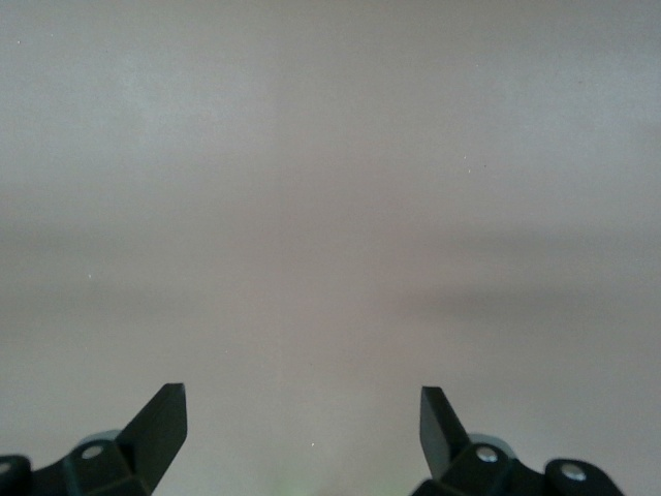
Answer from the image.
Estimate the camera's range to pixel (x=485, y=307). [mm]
Its depth is about 570 mm.

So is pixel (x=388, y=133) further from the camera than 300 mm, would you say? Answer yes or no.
yes

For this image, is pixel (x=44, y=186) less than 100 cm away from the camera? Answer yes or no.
yes

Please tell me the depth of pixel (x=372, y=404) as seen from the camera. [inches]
Somewhere near 24.2 in.

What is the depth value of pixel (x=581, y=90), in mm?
Close to 498 mm.

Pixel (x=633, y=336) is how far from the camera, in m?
I'd say 0.573 m.

